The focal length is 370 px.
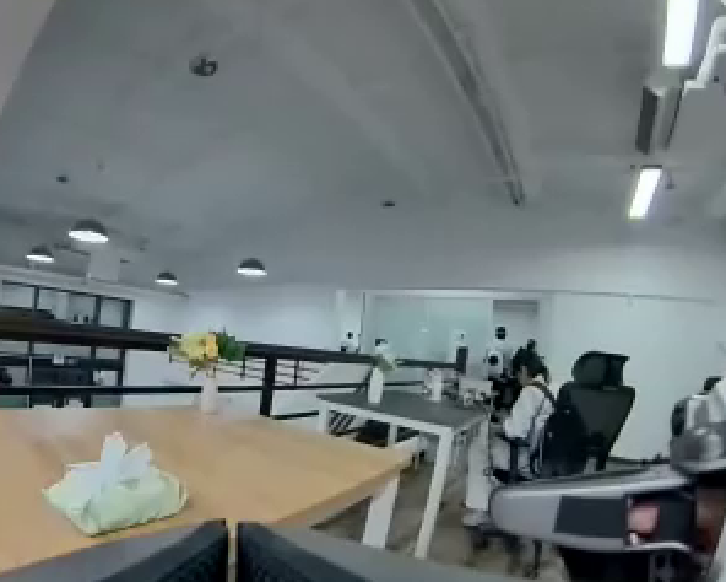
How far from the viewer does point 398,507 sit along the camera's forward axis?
8.013ft

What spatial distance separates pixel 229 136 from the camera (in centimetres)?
415.0

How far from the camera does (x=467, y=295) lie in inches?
238.63

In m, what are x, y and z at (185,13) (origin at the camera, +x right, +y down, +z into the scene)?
(-1.195, -2.263, 2.397)

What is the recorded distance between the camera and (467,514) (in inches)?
89.64

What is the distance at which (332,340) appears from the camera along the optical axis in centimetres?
592.3

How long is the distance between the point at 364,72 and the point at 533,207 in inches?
137.02

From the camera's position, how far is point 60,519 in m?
0.304

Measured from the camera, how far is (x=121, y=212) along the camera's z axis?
17.287 feet

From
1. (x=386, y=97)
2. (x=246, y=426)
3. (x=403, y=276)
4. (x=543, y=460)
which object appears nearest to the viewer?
(x=246, y=426)

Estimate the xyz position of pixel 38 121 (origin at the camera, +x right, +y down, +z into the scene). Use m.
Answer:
(-3.453, -2.138, 2.997)

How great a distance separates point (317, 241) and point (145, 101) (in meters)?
3.398

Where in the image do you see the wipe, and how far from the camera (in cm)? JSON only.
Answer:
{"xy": [111, 450], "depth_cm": 37.7}

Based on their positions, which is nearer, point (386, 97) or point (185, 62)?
point (185, 62)

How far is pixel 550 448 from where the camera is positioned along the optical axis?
6.328ft

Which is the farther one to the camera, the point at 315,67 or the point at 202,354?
the point at 315,67

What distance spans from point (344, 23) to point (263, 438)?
314.4cm

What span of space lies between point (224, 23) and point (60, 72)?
1709 millimetres
